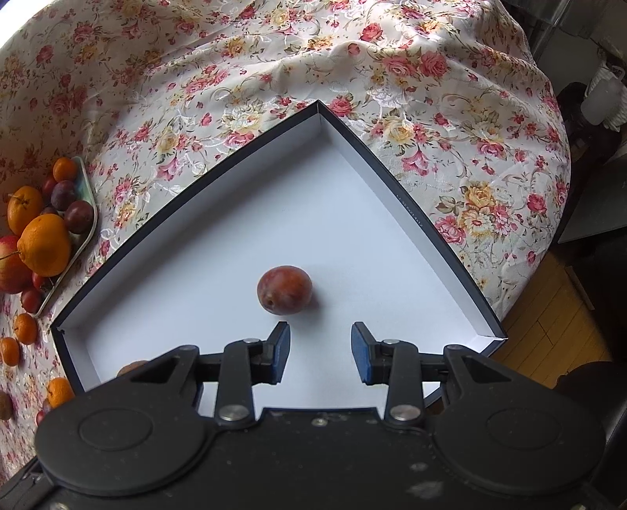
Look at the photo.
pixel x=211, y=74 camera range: 10.6 in
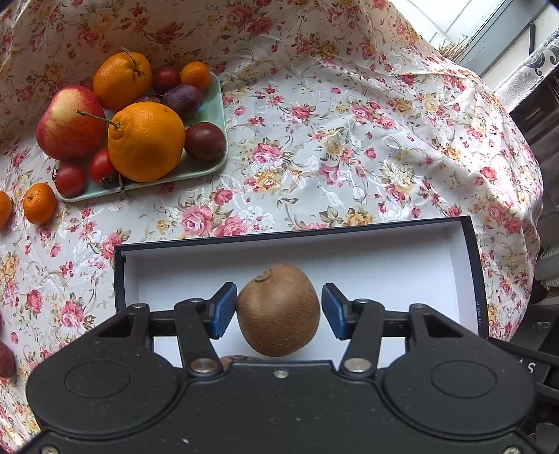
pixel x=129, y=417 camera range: 1.5 in
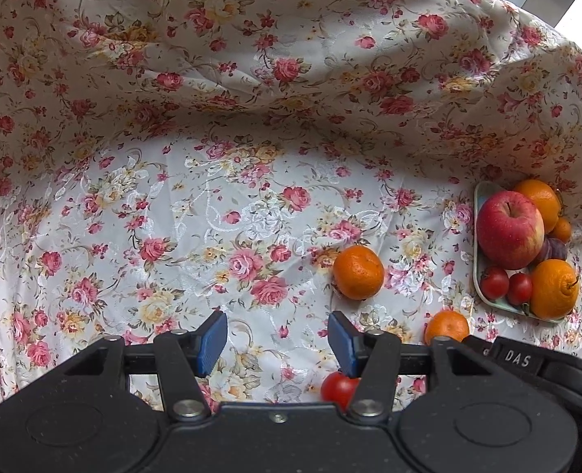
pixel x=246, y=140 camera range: 11.5 in
